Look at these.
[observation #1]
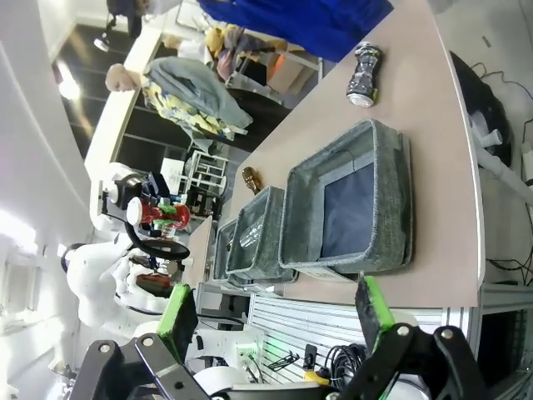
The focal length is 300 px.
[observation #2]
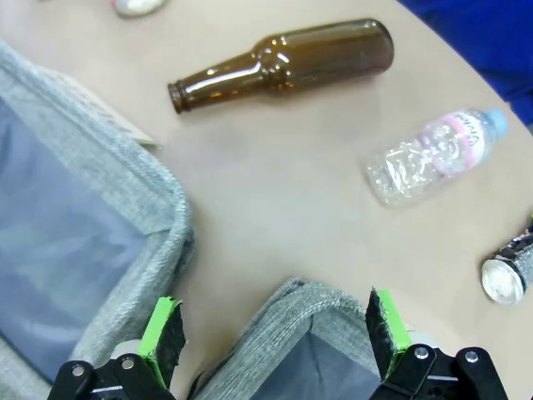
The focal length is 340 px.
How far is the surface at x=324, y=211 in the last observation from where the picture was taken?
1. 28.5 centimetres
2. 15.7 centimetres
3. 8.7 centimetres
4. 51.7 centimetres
1. 28.5 centimetres
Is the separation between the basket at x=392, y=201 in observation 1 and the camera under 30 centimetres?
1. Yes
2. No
2. No
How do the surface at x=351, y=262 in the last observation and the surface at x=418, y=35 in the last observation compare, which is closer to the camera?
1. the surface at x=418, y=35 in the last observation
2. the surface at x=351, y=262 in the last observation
2. the surface at x=351, y=262 in the last observation
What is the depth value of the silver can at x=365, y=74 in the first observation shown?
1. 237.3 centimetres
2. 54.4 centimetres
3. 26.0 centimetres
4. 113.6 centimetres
2. 54.4 centimetres
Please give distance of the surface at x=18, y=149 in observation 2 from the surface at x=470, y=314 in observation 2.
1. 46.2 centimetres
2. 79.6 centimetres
1. 46.2 centimetres
